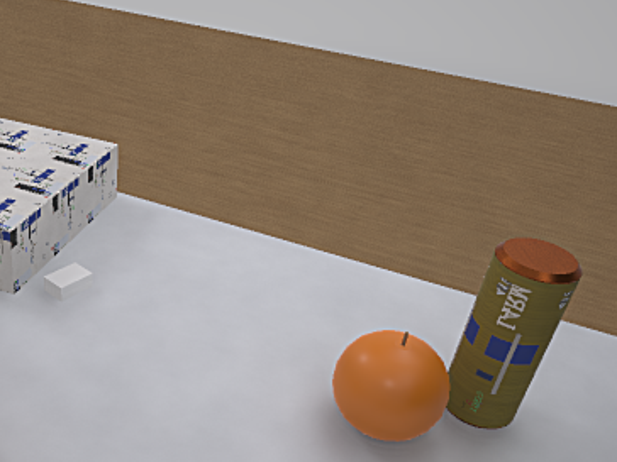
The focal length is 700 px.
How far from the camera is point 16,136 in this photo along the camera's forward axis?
2.289ft

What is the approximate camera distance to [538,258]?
485mm

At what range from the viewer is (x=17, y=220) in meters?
0.55

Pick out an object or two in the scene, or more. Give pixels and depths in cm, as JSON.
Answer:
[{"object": "can", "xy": [509, 329], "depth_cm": 48.7}, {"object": "block", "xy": [68, 281], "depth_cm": 57.3}]

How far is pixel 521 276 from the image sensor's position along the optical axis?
47.1cm

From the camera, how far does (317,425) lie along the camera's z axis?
1.641 feet

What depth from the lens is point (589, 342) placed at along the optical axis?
65.7cm
